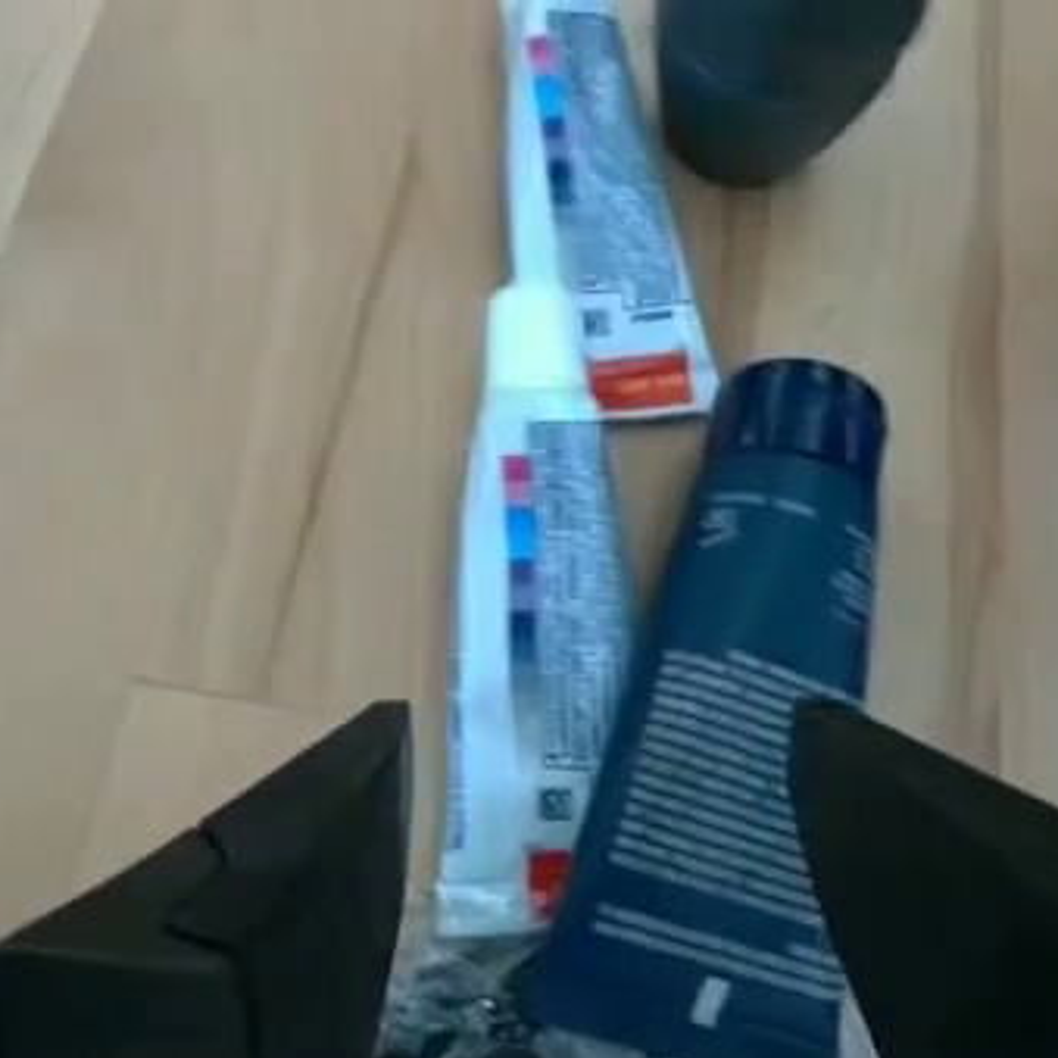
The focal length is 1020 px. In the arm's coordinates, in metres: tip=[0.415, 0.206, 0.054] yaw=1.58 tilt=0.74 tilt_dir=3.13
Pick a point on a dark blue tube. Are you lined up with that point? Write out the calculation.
Dark blue tube: pixel (731, 750)
Where the gripper would land if lowered straight down: (569, 796)
Gap right in the image ≈ 0.022 m
Gap up in the image ≈ 0.006 m
Image right, in the arm's axes = (cos(yaw), sin(yaw)) = (cos(1.58), sin(1.58)) = (-0.009, 1.000)
Image up, in the arm's axes = (-sin(yaw), cos(yaw)) = (-1.000, -0.009)
Move = gap right × image right + gap up × image up = 0.022 × (-0.009, 1.000) + 0.006 × (-1.000, -0.009) = (-0.006, 0.022) m
Goal = tip + move = (0.415, 0.206) + (-0.006, 0.022) = (0.409, 0.228) m
Distance to move = √((-0.006)² + 0.022²) = 0.023 m
Lined up (within 0.02 m)? 0.023 ≥ 0.02, so no
